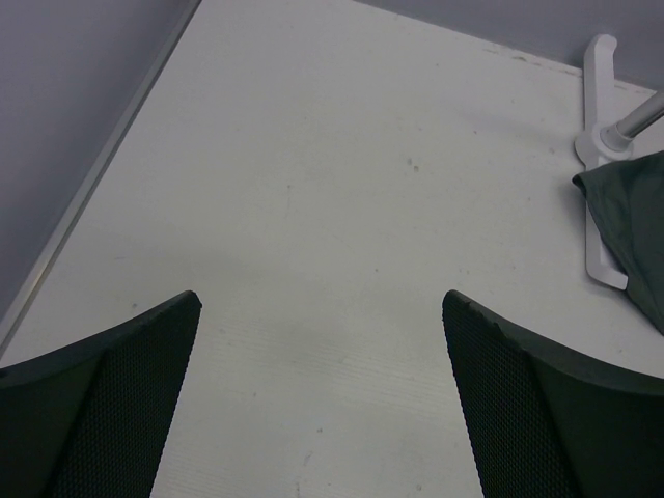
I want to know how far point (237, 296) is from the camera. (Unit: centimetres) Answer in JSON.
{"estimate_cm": 37.0}
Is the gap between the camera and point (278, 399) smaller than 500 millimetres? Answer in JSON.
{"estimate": true}
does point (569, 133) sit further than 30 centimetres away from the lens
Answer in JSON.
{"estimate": true}
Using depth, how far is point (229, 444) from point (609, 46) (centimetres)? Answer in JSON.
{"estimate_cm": 66.9}
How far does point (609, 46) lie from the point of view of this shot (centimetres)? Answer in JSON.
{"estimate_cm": 54.5}
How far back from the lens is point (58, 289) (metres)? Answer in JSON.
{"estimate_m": 0.350}
